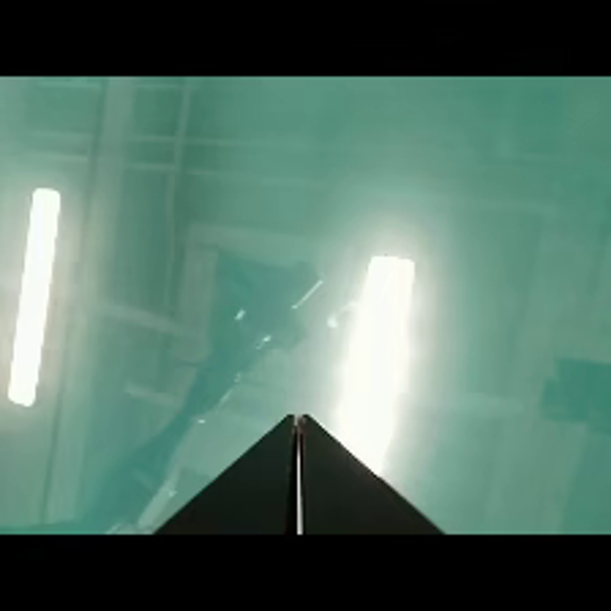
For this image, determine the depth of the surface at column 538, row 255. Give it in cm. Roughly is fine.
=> 36 centimetres.
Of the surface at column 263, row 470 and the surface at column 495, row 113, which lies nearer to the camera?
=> The surface at column 263, row 470.
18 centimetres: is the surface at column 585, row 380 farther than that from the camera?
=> Yes.
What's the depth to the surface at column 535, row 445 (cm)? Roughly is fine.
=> 36 centimetres.
